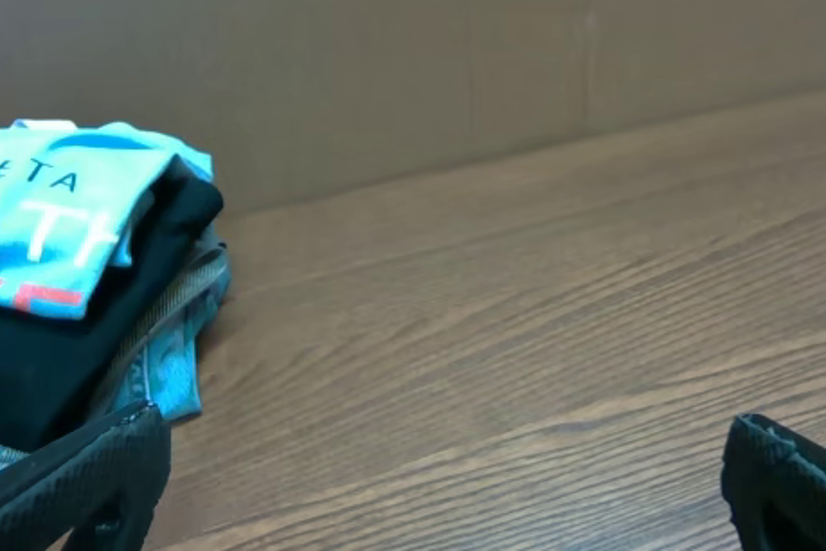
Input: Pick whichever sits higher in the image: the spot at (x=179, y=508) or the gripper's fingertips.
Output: The gripper's fingertips are higher in the image.
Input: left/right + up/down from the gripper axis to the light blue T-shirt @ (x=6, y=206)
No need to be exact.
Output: Move 22 cm left and 4 cm down.
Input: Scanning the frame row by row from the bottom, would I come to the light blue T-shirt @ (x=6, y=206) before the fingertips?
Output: No.
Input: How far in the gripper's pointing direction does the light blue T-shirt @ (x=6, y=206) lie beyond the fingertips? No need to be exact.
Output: I'd say 19 cm.
